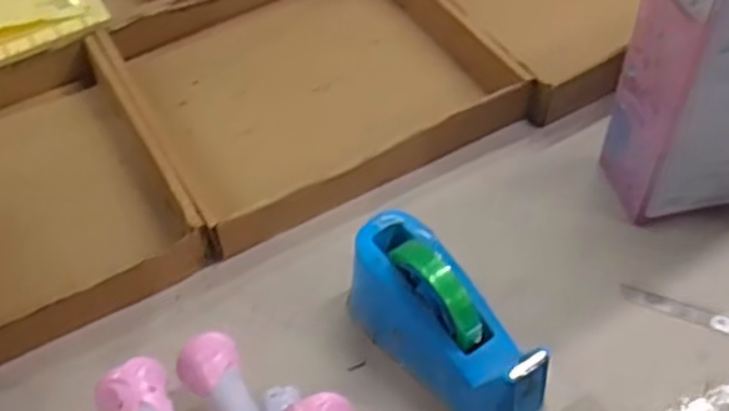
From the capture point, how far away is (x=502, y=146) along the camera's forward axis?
2.891ft

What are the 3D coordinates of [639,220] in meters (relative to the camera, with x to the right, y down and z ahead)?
(0.269, 0.016, 0.794)

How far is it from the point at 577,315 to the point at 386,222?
0.206 meters

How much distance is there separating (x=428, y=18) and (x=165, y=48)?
1.077 feet

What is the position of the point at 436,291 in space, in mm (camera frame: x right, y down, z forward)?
(56, 69, 631)

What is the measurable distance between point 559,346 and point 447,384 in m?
0.130

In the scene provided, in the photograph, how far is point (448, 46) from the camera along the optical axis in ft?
3.227

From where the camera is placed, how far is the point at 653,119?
0.727 metres

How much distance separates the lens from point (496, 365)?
24.21 inches

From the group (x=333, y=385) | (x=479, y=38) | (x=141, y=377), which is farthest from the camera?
(x=479, y=38)

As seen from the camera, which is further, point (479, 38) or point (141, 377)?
point (479, 38)

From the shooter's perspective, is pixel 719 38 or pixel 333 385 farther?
pixel 333 385

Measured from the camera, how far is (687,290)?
75.4 centimetres

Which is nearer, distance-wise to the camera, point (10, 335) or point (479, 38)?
point (10, 335)

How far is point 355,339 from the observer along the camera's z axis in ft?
2.365

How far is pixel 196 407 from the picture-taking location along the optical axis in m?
0.674

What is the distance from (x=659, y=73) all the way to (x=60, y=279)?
24.39 inches

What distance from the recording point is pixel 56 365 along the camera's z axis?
69.7 centimetres

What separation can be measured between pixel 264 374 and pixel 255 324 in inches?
2.30

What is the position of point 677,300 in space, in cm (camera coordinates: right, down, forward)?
(28.7, 8.9, 74.5)

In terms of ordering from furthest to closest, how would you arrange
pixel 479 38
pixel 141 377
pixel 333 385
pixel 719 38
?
pixel 479 38 → pixel 333 385 → pixel 719 38 → pixel 141 377

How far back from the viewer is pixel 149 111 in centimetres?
86.6

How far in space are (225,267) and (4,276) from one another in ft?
0.778
